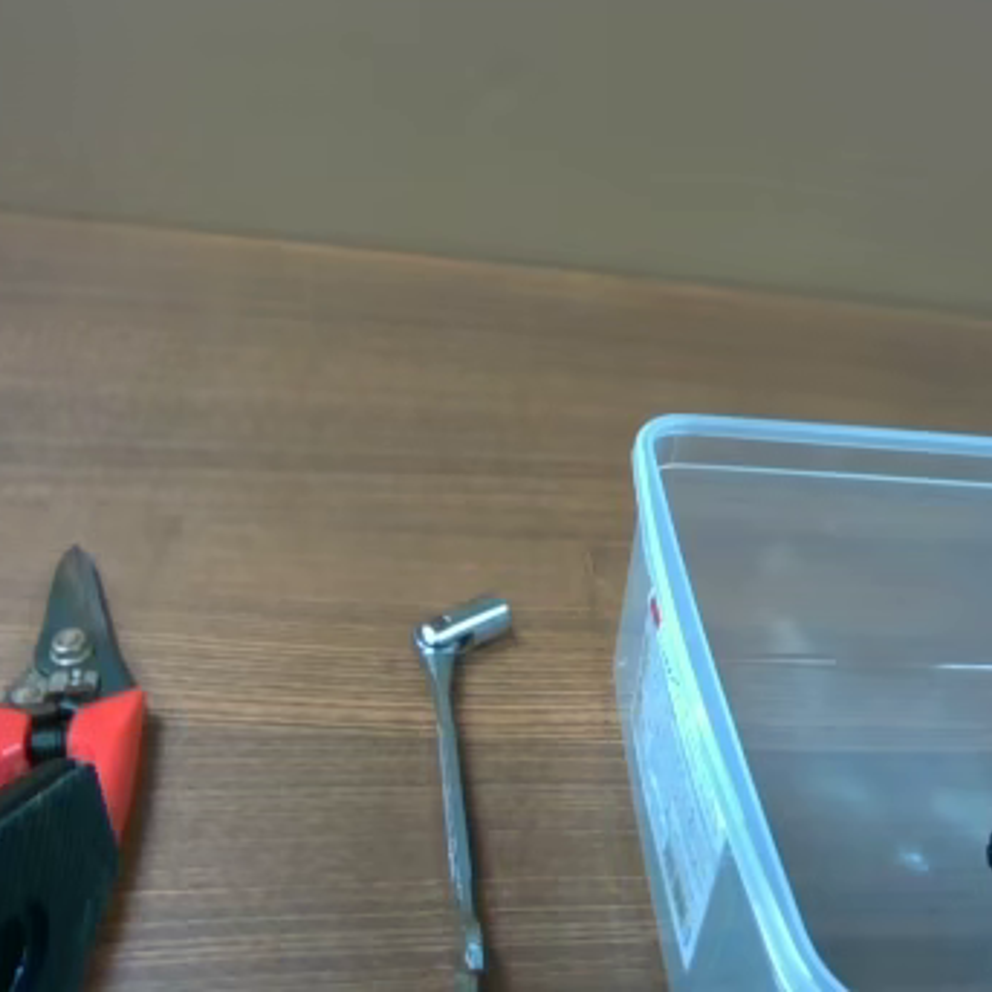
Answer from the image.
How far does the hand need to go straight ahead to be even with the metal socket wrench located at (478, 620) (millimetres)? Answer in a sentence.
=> In the pointing direction, the distance still to close between the jaws and the metal socket wrench located at (478, 620) is 201mm.
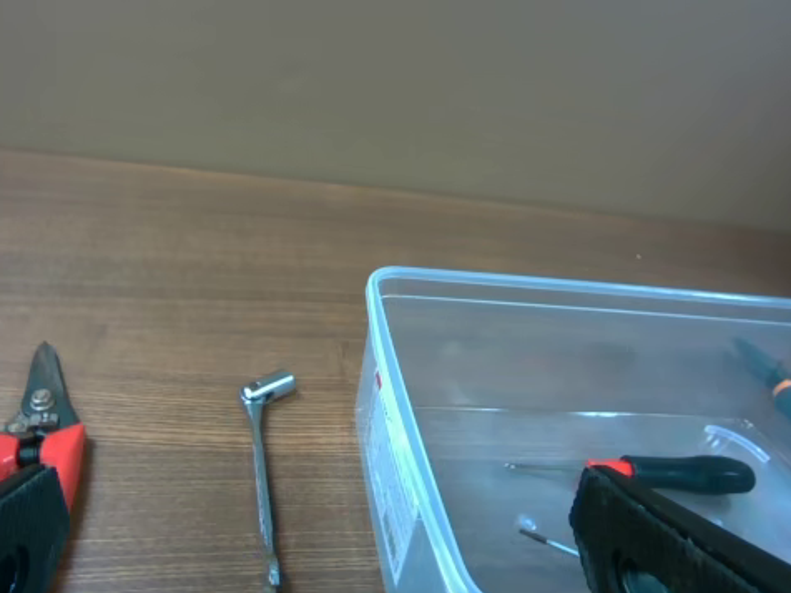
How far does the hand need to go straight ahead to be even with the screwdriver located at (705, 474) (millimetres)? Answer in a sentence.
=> In the pointing direction, the distance still to close between the jaws and the screwdriver located at (705, 474) is 164mm.
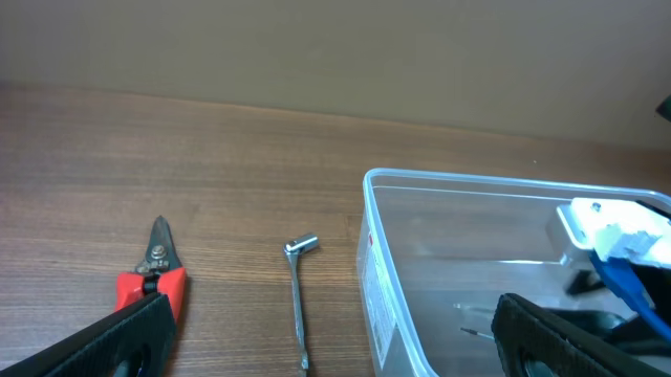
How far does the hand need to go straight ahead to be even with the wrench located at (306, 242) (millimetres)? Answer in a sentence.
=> In the pointing direction, the distance still to close between the jaws and the wrench located at (306, 242) is 201mm.
